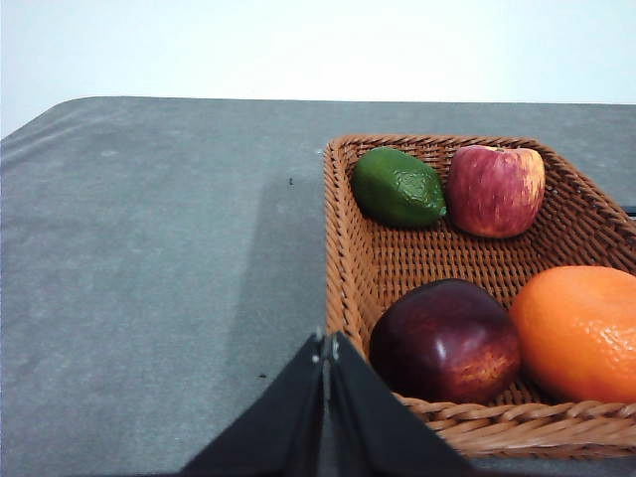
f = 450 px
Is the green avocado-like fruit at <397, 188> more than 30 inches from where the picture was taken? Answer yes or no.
No.
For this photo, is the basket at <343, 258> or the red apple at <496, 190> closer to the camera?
The basket.
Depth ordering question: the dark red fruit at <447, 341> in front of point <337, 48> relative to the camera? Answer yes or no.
Yes.
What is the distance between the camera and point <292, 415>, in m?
~0.084 metres.
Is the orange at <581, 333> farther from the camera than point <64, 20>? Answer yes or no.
No.
